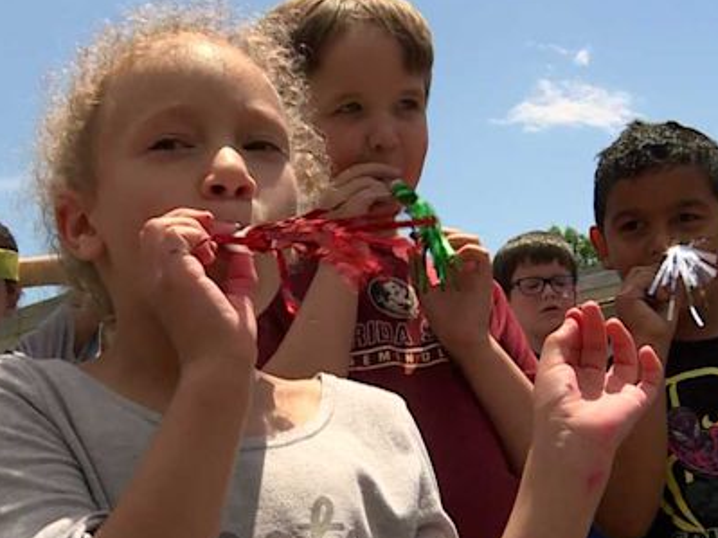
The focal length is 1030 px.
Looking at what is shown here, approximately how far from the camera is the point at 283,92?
1915 mm

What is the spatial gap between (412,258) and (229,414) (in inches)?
30.8

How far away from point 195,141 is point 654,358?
2.53ft

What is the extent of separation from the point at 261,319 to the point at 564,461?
1.05 meters

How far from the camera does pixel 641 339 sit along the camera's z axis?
271 centimetres

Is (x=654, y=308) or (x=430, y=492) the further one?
(x=654, y=308)

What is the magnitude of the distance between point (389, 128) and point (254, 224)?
0.94 metres

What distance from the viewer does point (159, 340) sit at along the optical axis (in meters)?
1.58

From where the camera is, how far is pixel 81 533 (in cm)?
125

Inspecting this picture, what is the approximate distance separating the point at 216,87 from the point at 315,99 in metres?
0.83

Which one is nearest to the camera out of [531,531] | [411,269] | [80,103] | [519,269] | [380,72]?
[531,531]

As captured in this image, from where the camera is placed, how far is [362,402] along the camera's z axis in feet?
5.64

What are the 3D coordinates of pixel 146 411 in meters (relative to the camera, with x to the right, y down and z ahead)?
(-0.31, 0.21, 1.48)

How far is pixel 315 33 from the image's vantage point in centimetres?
248

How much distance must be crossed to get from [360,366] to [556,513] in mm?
840

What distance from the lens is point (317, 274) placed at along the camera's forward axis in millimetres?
2236

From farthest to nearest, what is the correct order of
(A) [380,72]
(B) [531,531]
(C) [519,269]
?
(C) [519,269], (A) [380,72], (B) [531,531]

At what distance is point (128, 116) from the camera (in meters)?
1.60

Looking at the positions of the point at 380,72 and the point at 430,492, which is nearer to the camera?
the point at 430,492

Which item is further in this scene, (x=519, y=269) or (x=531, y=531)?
(x=519, y=269)

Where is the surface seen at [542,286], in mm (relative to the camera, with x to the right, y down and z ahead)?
(1032, 100, 5882)

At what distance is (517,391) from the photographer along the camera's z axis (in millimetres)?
2137

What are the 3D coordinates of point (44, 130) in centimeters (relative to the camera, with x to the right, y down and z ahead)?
(-57, -25, 184)
